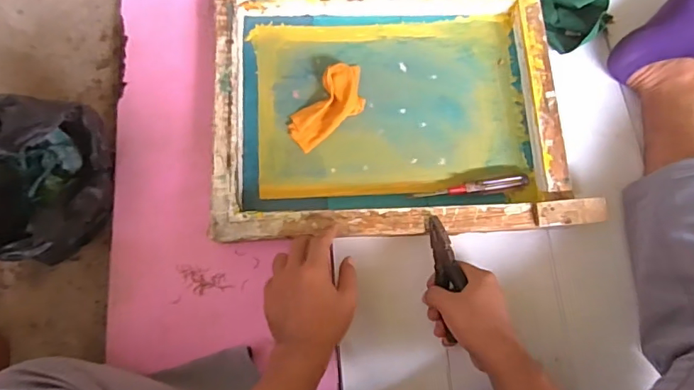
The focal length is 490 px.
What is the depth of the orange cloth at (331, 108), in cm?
68.4
